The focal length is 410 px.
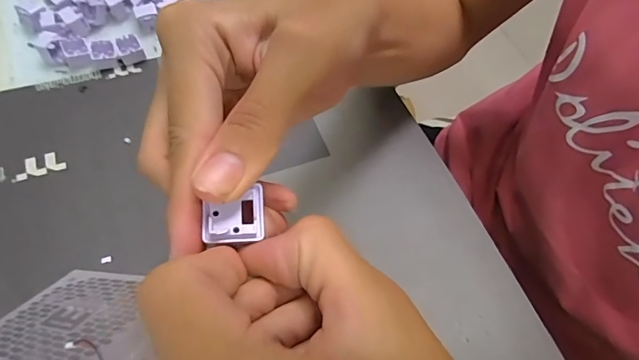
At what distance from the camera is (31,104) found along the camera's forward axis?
0.34 m

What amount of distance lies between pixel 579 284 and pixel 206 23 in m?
0.33

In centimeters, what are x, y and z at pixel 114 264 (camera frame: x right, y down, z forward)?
(-13.9, 5.7, 28.1)

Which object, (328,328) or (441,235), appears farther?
(441,235)

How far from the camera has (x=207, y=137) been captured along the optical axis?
5.37 inches

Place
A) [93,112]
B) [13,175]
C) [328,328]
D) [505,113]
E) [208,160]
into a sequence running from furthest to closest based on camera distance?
[505,113] → [93,112] → [13,175] → [208,160] → [328,328]

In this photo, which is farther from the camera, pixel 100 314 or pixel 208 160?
pixel 100 314

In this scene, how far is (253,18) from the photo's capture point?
147 millimetres

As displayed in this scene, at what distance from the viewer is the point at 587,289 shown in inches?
12.52

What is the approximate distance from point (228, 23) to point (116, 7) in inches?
11.87

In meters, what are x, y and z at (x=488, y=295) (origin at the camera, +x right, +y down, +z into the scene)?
(0.120, 0.082, 0.293)

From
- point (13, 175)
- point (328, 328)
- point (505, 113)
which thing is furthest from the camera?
point (505, 113)

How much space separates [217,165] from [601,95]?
26.4cm

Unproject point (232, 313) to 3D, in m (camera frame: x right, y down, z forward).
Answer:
(-0.019, 0.029, 0.090)

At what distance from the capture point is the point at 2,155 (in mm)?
310

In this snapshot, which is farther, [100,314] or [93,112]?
[93,112]

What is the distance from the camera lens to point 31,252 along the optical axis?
0.934 feet

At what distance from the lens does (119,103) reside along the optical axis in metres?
0.34

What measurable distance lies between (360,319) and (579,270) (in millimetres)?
287

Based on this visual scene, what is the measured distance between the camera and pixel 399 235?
304 mm

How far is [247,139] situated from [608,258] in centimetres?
29.0

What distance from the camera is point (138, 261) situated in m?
0.28

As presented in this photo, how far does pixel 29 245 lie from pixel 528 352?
346 millimetres
